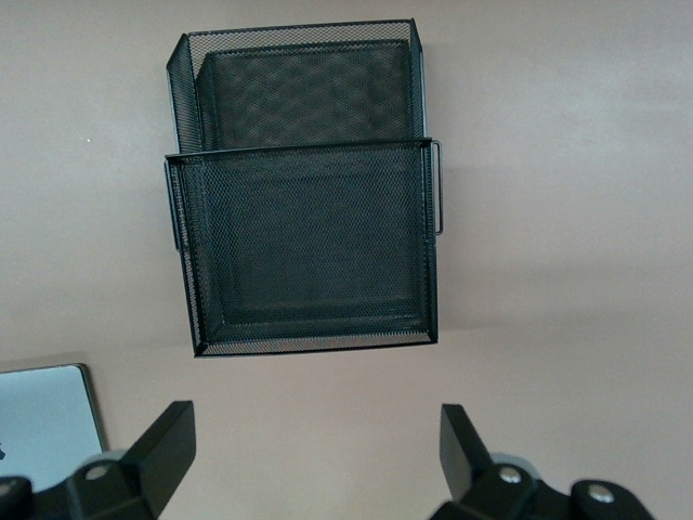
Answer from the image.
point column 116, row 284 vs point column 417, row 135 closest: point column 417, row 135
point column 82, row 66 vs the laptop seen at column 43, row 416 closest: point column 82, row 66
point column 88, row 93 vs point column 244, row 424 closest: point column 88, row 93
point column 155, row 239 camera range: 55.0cm
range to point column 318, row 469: 61.2cm
